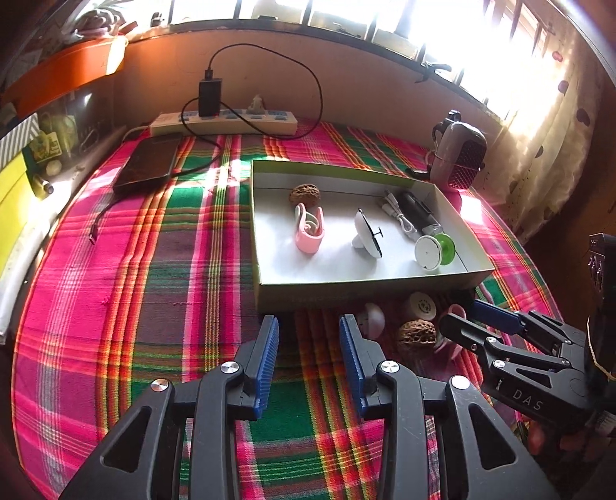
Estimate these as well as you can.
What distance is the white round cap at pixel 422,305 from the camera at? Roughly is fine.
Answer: ~17 cm.
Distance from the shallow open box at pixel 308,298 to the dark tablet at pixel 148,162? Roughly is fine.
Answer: ~26 cm.
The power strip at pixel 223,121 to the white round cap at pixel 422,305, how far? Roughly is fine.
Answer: ~37 cm.
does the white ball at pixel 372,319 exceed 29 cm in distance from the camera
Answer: No.
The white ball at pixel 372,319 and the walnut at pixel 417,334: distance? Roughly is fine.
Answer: ~3 cm.
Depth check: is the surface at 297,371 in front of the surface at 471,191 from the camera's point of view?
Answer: Yes.
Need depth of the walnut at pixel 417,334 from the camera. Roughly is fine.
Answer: ~14 cm.
